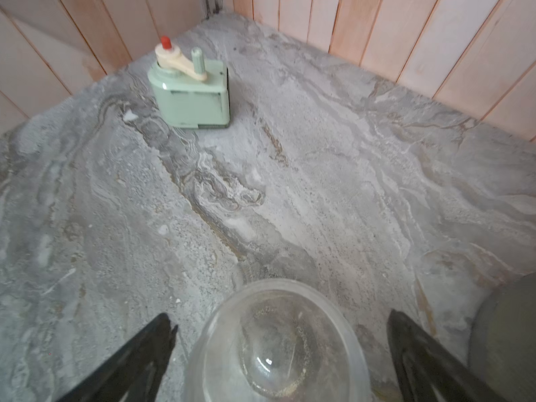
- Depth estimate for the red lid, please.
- 9.1 inches
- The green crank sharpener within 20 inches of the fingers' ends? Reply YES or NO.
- YES
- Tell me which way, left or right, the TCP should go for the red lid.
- left
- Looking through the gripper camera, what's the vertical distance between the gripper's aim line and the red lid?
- 4.7 inches up
